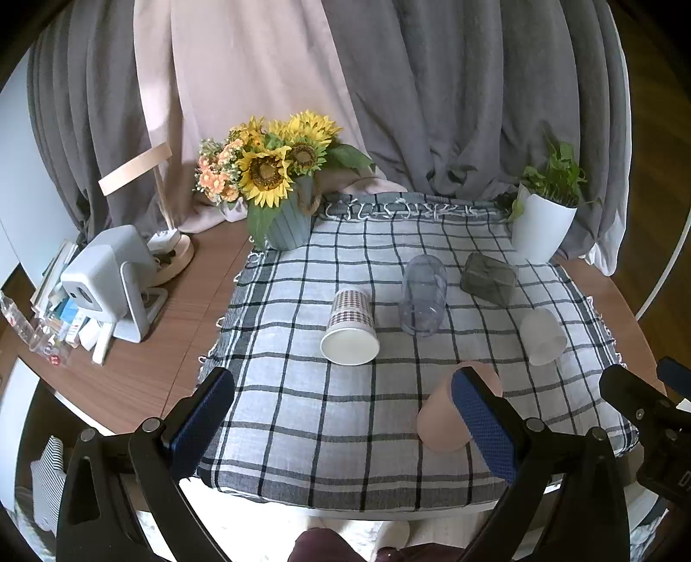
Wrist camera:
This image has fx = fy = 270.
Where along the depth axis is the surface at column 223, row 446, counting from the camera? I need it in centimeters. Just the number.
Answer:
27.0
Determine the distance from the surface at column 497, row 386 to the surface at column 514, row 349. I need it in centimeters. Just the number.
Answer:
18.1
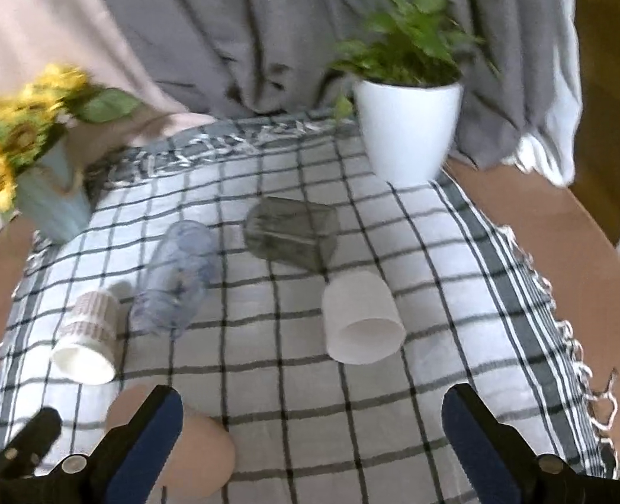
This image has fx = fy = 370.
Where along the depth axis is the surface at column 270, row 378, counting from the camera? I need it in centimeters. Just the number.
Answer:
32.5
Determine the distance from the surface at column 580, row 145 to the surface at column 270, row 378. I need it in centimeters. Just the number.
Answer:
54.0
